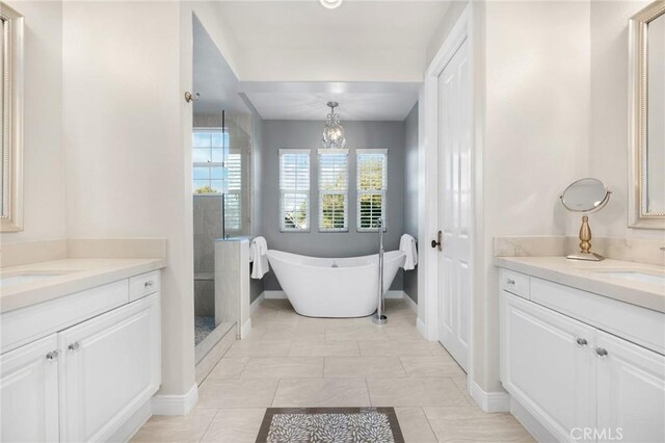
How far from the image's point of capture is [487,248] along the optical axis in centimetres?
211

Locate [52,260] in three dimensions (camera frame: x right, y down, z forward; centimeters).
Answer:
(-152, 21, 195)

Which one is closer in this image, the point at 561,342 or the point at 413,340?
the point at 561,342

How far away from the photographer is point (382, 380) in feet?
8.27

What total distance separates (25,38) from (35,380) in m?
1.66

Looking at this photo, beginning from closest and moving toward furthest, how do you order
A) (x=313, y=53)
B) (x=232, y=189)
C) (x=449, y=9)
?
(x=449, y=9) < (x=313, y=53) < (x=232, y=189)

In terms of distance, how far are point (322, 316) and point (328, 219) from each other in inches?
63.5

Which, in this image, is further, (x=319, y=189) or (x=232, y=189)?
(x=319, y=189)

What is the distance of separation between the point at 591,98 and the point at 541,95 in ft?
0.95

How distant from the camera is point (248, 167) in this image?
4414 mm

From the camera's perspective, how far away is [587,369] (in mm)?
1400

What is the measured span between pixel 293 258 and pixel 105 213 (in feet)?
9.97

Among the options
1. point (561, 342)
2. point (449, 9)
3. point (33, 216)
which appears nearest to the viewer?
point (561, 342)

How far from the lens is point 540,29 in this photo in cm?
211

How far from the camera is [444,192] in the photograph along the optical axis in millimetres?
3123

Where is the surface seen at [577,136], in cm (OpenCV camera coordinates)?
(145, -50, 212)

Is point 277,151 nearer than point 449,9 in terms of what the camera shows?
No

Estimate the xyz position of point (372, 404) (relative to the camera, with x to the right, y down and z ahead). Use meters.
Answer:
(0.24, 1.11, 2.20)

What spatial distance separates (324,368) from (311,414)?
64cm

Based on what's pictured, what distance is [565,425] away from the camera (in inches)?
60.1

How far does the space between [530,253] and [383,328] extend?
79.2 inches

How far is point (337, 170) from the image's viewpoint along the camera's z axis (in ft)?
17.4

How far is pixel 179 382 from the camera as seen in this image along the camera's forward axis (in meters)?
2.08
